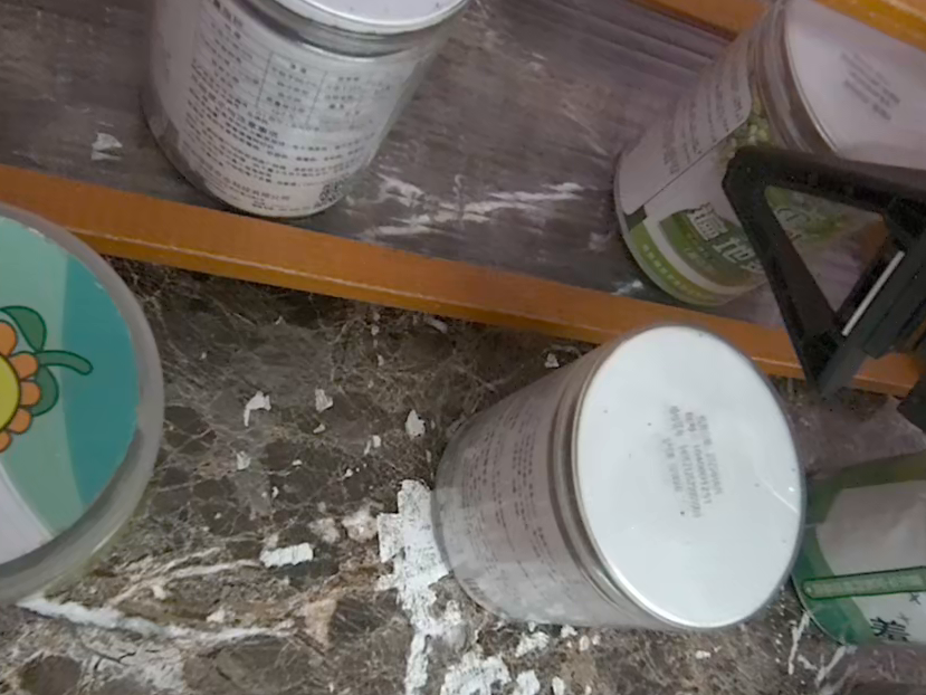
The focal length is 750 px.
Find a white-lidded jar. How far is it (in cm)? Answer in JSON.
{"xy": [619, 489], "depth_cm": 20.4}
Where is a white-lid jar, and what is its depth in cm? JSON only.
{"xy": [813, 84], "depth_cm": 24.8}
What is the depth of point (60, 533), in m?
0.161
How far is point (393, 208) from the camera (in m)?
0.303
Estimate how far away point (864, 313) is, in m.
0.219
